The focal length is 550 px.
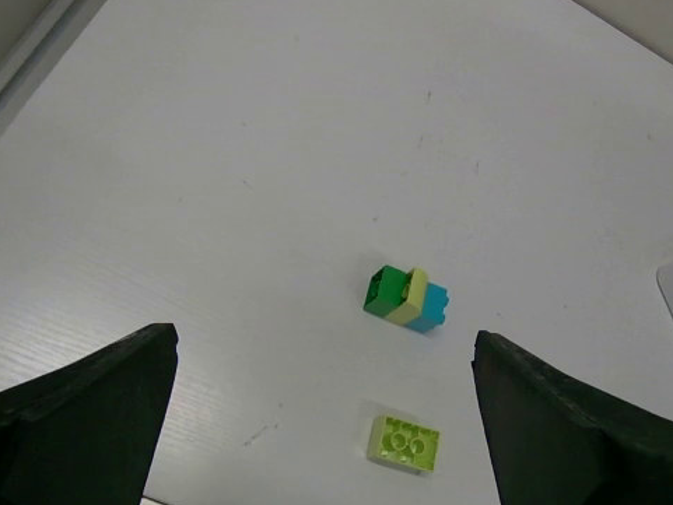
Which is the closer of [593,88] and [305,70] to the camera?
[305,70]

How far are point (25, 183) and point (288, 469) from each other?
0.924 ft

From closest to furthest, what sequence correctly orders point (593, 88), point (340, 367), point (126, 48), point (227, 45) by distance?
point (340, 367)
point (126, 48)
point (227, 45)
point (593, 88)

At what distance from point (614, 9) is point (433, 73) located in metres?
0.301

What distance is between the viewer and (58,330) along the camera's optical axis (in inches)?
14.72

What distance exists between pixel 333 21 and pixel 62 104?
26.9 cm

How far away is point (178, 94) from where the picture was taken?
46.9cm

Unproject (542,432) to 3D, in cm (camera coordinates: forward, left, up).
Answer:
(9.6, -3.7, -3.2)

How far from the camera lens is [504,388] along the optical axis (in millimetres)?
119

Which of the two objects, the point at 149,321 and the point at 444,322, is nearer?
the point at 149,321

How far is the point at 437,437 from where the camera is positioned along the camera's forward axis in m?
0.413

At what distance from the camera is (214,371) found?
1.302 ft

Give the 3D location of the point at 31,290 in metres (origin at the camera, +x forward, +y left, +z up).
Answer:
(0.378, 0.210, -0.026)

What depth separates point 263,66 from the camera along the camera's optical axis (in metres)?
0.508

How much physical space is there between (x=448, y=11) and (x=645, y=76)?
28.1 centimetres

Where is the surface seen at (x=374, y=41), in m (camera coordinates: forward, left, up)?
(0.562, -0.038, 0.212)

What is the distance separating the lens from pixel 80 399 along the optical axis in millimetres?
97

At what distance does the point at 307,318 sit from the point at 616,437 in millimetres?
366

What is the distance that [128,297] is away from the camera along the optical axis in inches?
15.60

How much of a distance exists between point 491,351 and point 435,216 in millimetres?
388

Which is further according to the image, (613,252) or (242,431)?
(613,252)

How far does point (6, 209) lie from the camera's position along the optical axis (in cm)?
39.2

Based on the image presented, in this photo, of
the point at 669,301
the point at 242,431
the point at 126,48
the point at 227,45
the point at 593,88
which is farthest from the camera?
the point at 593,88
